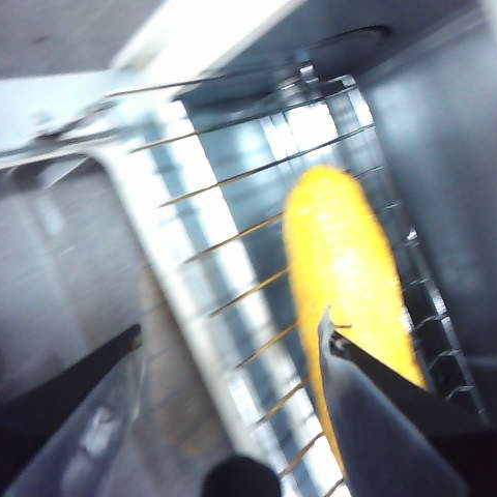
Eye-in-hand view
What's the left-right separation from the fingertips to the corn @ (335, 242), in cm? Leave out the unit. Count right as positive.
+4.3
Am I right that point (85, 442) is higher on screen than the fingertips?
no
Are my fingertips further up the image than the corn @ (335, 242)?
no
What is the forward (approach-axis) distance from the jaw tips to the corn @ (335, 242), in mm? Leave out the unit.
70
